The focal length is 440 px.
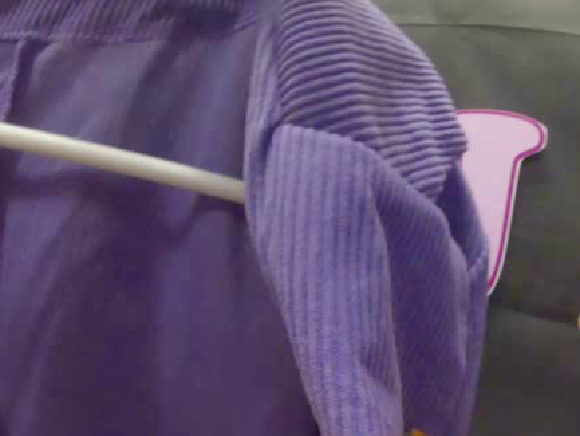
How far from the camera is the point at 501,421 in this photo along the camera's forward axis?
1.220 ft

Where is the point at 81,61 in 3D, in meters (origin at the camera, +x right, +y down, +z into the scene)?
(-0.077, -0.064, 0.131)

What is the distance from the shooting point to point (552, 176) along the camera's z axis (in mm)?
387

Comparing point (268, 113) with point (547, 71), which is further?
point (547, 71)

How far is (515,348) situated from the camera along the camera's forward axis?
0.385 metres

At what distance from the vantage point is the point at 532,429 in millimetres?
353

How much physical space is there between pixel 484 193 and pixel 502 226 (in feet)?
0.150

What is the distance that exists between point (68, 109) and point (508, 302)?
43.6 centimetres

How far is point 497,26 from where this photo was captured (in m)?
0.431

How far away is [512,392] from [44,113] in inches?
18.73

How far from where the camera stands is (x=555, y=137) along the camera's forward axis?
387 millimetres

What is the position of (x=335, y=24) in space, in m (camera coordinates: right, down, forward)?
(0.011, -0.072, 0.127)

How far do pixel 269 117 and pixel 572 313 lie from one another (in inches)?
15.93

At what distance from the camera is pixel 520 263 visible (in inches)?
15.83

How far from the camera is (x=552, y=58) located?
1.281 ft

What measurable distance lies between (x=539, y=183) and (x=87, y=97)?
0.423 m

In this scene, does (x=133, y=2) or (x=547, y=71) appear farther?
(x=547, y=71)

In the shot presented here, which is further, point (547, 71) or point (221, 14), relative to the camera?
point (547, 71)

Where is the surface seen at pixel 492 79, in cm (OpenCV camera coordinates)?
(22.3, -18.8, 43.2)

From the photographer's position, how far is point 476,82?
44.3cm

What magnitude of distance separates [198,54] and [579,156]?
15.73 inches
